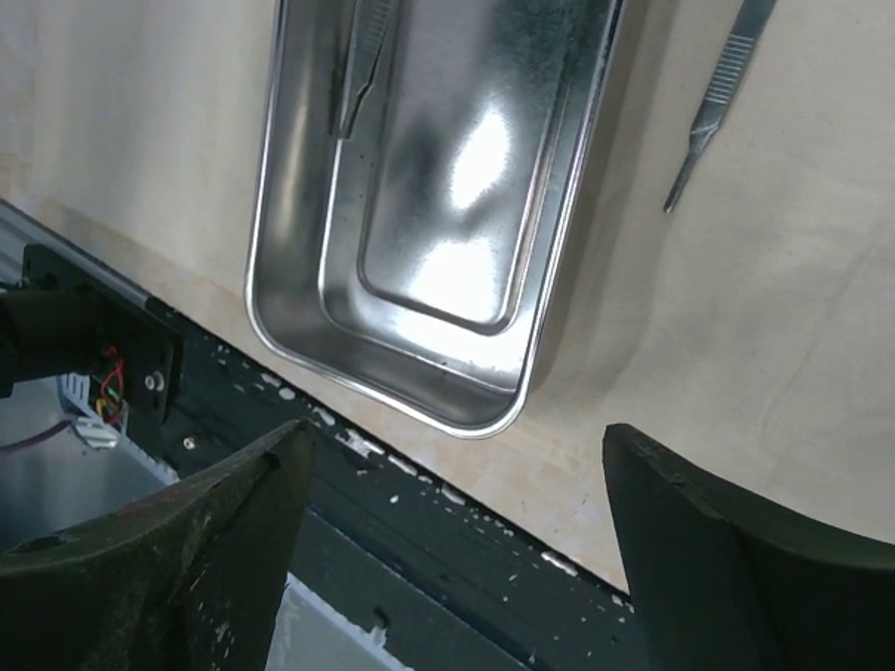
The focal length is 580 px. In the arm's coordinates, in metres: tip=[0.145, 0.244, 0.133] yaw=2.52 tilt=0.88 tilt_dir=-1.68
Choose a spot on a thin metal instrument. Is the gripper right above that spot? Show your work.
Thin metal instrument: at (756, 17)
Going straight down, the gripper lands at: (601, 367)
Error right in the picture: about 0.053 m
Error up in the picture: about 0.132 m
Picture right, in the arm's axes = (cos(yaw), sin(yaw)) = (cos(2.52), sin(2.52)) = (-0.813, 0.582)
Picture up, in the arm's axes = (-sin(yaw), cos(yaw)) = (-0.582, -0.813)
Move = error right * picture right + error up * picture up = 0.053 * (-0.813, 0.582) + 0.132 * (-0.582, -0.813) = (-0.120, -0.076) m
Target = tip + move = (0.145, 0.244) + (-0.120, -0.076) = (0.025, 0.168) m
Length of the move = sqrt((-0.120)^2 + (-0.076)^2) = 0.142 m
Lined up (within 0.02 m)? 0.142 >= 0.02, so no
